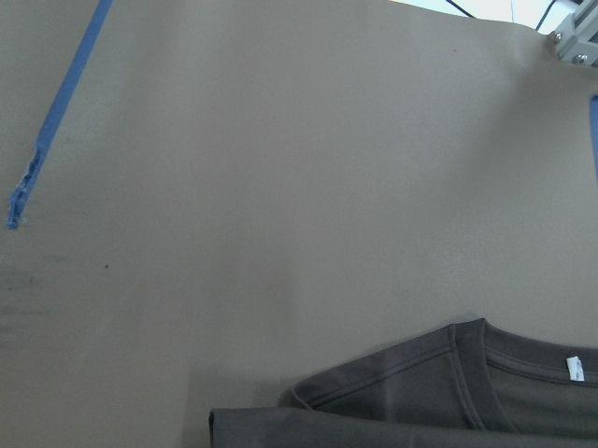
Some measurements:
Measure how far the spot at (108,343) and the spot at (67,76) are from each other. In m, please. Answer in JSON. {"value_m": 0.19}
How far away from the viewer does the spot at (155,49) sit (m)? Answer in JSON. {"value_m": 0.32}
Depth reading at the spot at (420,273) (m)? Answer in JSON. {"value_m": 0.28}
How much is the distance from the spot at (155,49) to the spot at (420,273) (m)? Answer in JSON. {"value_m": 0.25}
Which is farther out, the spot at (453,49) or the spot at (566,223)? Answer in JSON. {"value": "spot at (453,49)"}
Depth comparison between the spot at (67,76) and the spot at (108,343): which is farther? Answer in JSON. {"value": "spot at (67,76)"}
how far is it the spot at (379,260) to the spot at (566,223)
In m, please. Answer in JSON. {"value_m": 0.15}
